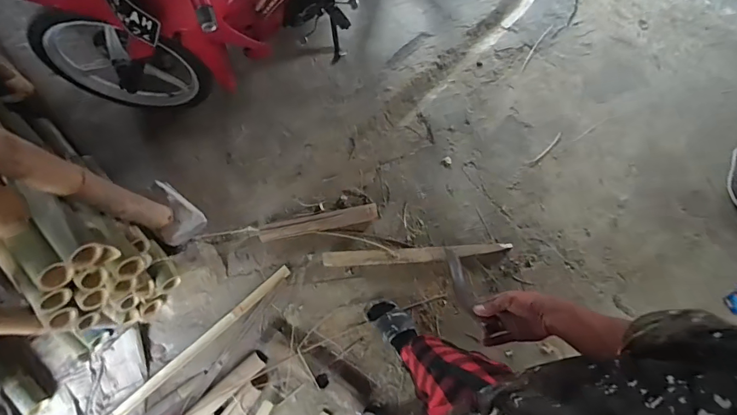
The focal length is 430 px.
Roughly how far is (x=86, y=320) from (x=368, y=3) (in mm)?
1576

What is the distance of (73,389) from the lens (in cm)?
145.4

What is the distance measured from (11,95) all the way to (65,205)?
3.342 ft

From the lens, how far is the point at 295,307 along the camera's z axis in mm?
1516

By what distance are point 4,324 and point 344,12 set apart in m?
1.406

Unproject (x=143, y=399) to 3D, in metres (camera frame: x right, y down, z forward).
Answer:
(-0.761, 0.648, 1.439)

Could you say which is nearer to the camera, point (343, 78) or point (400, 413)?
point (400, 413)

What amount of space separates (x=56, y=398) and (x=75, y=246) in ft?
3.014

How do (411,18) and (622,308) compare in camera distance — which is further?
(411,18)

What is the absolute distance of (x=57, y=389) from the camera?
1.442 m

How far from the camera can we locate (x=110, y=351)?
4.814 ft

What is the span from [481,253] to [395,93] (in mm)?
705

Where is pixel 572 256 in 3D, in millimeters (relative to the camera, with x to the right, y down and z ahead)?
(751, 181, 1569)

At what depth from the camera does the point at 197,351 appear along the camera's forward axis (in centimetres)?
145.0

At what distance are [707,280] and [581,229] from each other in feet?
1.484

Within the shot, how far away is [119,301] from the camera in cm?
126.9

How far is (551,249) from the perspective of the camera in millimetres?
1569

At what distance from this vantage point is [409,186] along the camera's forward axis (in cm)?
162.5

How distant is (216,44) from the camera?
54.56 inches

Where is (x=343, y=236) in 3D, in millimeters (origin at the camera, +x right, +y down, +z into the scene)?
(-92, 104, 1536)

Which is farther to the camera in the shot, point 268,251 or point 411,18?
point 411,18
